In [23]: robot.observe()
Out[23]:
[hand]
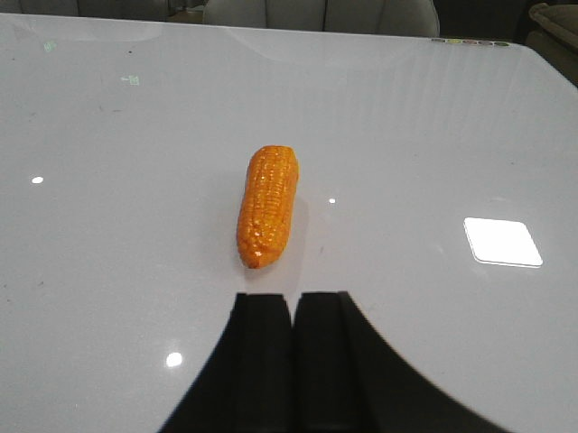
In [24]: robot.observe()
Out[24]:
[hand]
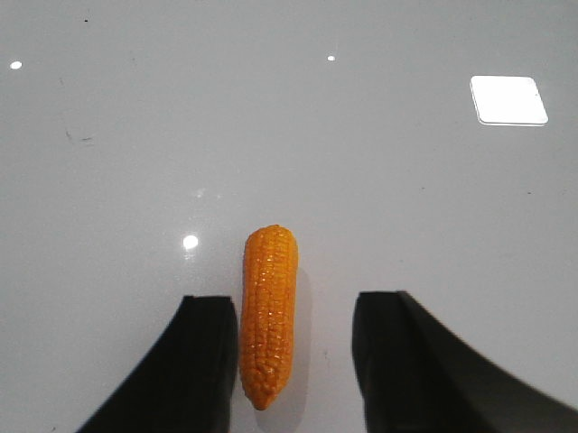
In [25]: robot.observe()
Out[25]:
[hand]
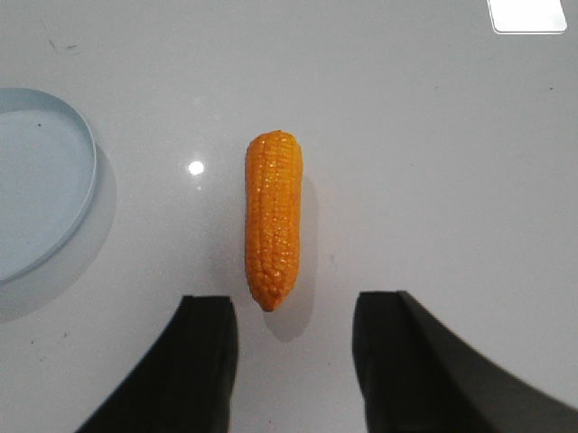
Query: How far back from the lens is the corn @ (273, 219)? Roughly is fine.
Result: Somewhere near 309mm.
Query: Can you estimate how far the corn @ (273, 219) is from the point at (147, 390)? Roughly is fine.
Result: Best guess: 230mm.
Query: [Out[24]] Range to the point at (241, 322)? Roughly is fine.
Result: It's about 331mm away.
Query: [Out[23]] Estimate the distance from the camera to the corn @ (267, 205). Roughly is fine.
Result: That's 329mm.
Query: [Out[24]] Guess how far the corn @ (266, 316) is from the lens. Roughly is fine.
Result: About 320mm from the camera.
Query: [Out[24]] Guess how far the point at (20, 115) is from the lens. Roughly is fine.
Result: Around 498mm.
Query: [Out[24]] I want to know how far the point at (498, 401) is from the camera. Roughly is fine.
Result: The depth is 68mm.
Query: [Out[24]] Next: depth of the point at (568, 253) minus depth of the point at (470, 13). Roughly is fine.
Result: About -207mm.
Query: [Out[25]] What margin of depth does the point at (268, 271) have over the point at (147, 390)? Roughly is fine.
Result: Something like 218mm.
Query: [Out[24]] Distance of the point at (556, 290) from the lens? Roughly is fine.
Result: Somewhere near 371mm.
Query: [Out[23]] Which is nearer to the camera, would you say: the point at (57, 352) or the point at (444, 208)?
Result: the point at (57, 352)
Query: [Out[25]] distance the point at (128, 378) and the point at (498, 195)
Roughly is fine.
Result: Just about 337mm.
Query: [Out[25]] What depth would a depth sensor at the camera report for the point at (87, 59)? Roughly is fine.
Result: About 433mm.
